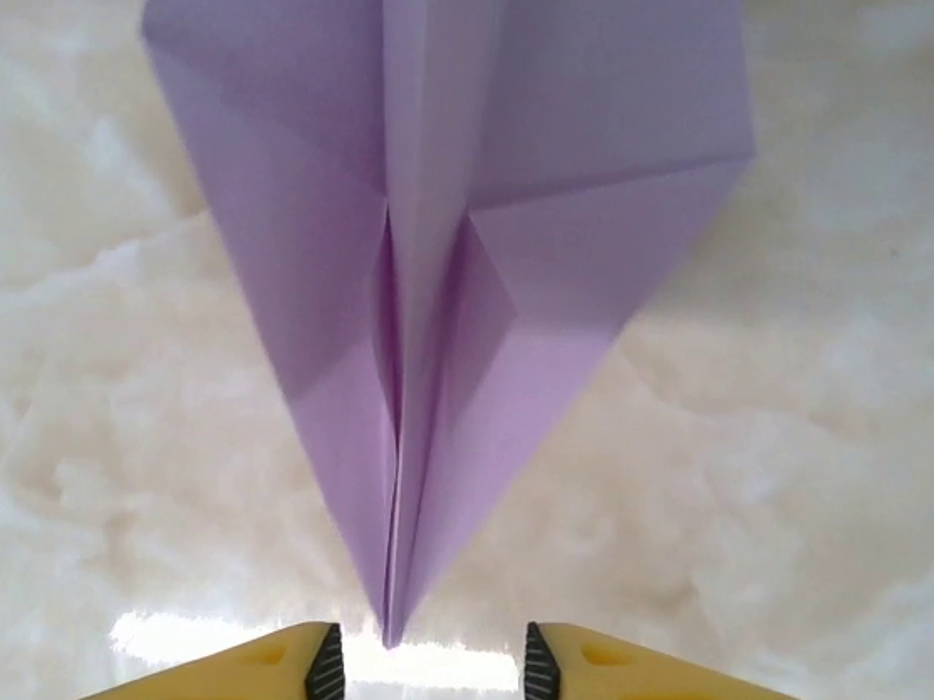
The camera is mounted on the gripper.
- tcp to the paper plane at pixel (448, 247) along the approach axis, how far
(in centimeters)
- 5.8 cm
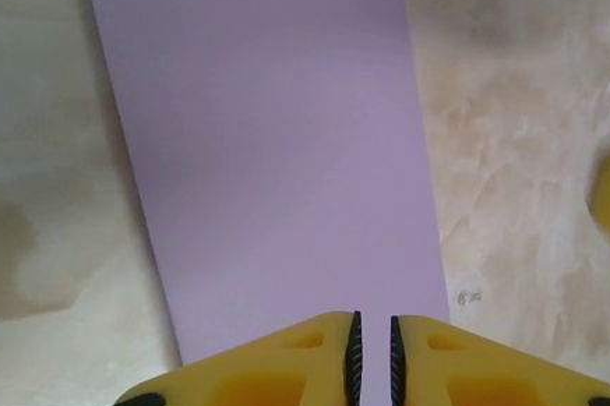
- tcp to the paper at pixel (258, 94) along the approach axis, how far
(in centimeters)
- 6.5 cm
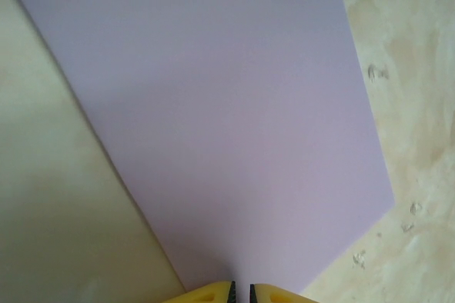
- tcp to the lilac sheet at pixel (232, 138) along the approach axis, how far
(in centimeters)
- 1.9 cm
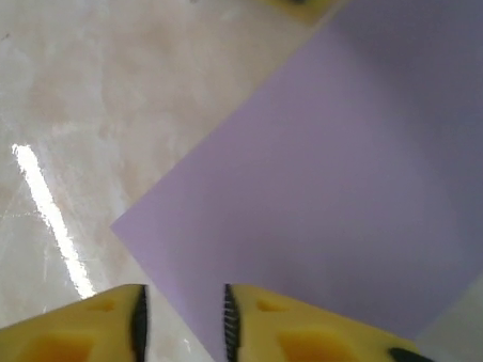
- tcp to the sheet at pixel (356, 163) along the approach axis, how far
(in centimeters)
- 6.8 cm
